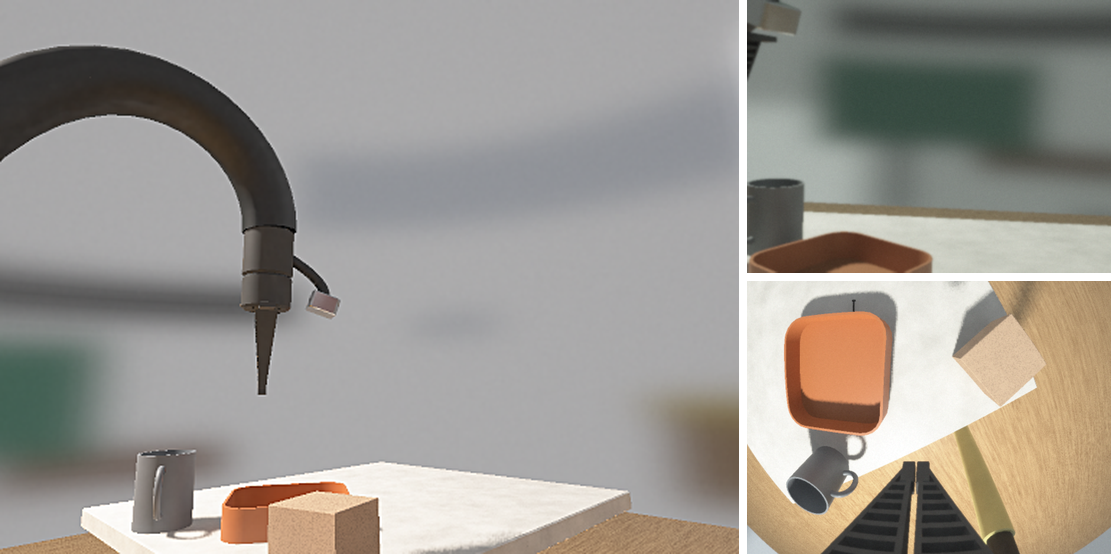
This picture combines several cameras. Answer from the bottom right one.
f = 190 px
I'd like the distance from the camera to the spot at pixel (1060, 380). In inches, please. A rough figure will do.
47 inches
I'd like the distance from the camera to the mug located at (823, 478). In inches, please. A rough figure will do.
10 inches
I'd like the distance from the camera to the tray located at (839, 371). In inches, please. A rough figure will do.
11 inches
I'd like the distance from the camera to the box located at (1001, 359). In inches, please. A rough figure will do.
8 inches
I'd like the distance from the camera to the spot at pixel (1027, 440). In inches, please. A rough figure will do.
54 inches
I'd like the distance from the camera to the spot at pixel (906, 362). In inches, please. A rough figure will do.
11 inches
